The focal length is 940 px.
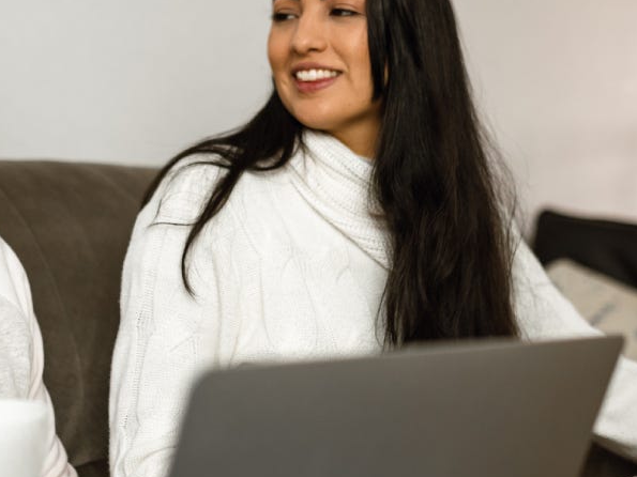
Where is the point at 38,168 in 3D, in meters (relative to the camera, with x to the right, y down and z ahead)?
(-0.45, -0.11, 1.49)

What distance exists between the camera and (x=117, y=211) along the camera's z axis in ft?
5.01

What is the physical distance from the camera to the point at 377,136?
156 centimetres

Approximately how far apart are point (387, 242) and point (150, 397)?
50 cm

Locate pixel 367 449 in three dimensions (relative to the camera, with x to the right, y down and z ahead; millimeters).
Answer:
(30, 133, 593)

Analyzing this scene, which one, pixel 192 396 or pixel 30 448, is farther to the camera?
pixel 30 448

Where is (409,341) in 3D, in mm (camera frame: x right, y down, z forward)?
(135, 155, 1420)

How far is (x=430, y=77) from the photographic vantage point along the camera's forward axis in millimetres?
1493

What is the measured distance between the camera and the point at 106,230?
1.48 meters

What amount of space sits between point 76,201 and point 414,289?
21.5 inches

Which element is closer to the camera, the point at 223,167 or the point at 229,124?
the point at 223,167

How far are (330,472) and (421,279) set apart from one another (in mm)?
863

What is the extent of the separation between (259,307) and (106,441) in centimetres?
30

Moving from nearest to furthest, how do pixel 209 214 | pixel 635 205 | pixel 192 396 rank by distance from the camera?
pixel 192 396 → pixel 209 214 → pixel 635 205

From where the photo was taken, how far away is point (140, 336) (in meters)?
1.21

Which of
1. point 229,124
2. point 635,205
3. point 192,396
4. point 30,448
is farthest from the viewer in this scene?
point 635,205

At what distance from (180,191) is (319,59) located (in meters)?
0.30

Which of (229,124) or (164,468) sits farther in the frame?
(229,124)

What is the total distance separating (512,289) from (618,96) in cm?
218

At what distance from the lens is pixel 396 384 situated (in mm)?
584

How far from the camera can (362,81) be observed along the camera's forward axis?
148cm

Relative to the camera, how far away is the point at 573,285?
249 centimetres

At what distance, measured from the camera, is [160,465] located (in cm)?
110
